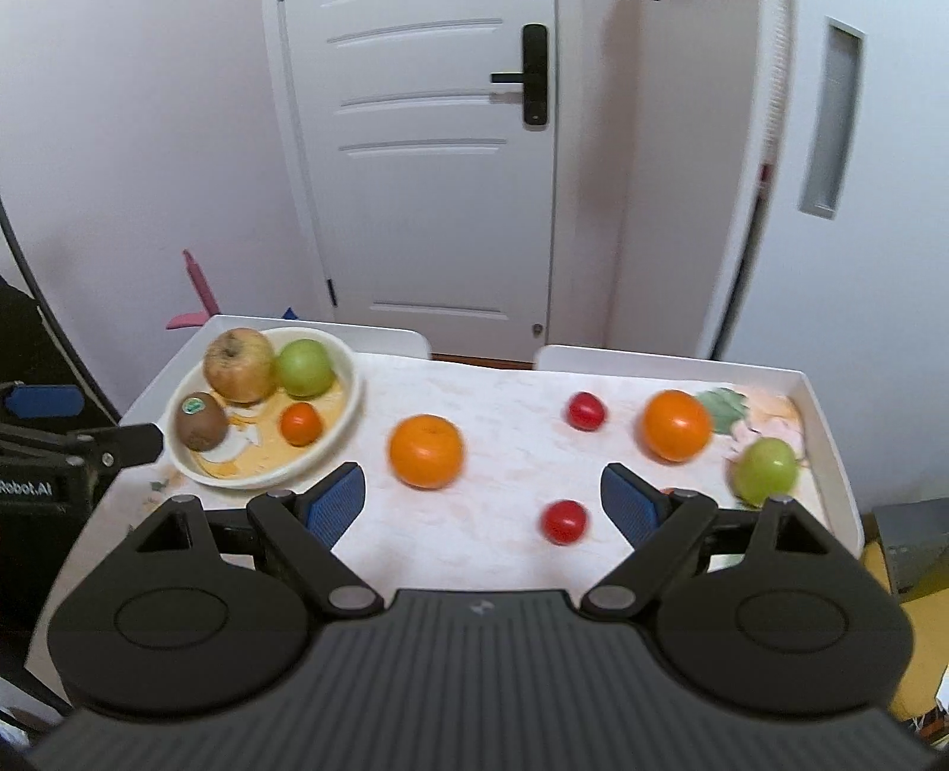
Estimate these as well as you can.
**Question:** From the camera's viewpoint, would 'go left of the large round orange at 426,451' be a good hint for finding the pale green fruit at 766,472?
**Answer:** no

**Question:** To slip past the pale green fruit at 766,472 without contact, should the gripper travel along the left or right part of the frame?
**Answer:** left

